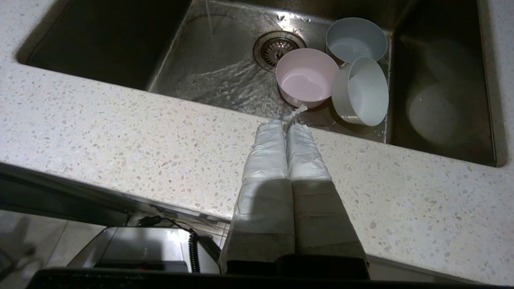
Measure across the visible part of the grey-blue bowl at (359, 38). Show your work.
True size ~ 11.4 cm
Endpoints: (326, 41), (386, 37)
Apparent size = sqrt((386 - 326)**2 + (41 - 37)**2) = 60 px
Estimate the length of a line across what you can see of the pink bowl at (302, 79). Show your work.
True size ~ 11.2 cm
Endpoints: (294, 105), (314, 49)
Apparent size = sqrt((314 - 294)**2 + (105 - 49)**2) = 59 px
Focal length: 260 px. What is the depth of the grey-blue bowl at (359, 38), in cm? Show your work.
Depth = focal length * true size / apparent size = 260 * 11.4 / 60 = 49.4 cm
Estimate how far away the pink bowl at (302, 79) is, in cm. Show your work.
Depth = focal length * true size / apparent size = 260 * 11.2 / 59 = 49.4 cm
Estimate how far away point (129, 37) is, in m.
0.433
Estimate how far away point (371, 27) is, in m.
0.510
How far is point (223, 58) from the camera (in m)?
0.545
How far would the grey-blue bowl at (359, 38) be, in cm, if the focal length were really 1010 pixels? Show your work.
Depth = focal length * true size / apparent size = 1010 * 11.4 / 60 = 191.9 cm
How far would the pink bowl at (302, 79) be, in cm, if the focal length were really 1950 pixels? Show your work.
Depth = focal length * true size / apparent size = 1950 * 11.2 / 59 = 370.2 cm
